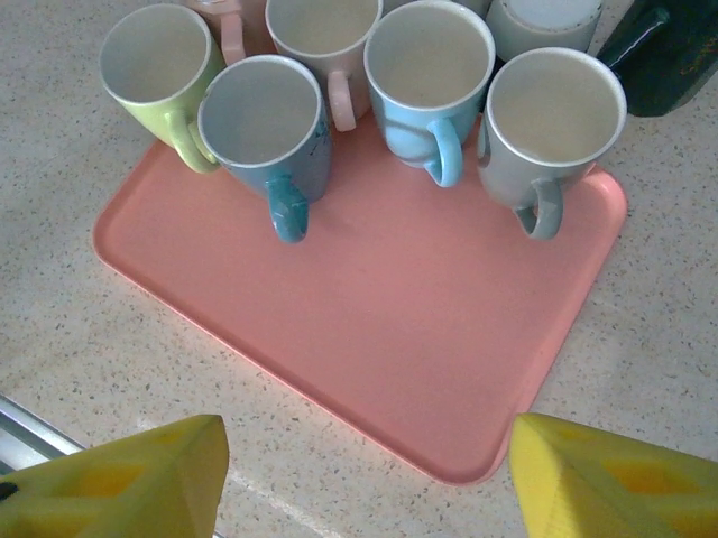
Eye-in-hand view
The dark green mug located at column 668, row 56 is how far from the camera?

The dark green mug located at column 668, row 56 sits about 30.7 cm away.

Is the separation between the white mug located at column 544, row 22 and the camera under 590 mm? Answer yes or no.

yes

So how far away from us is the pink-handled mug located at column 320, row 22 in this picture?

About 31.8 cm.

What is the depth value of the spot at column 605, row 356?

32.2 cm, roughly.

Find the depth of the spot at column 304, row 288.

The camera is 35.5 cm from the spot at column 304, row 288.

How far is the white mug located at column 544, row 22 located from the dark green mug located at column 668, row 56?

Looks like 10.4 cm.

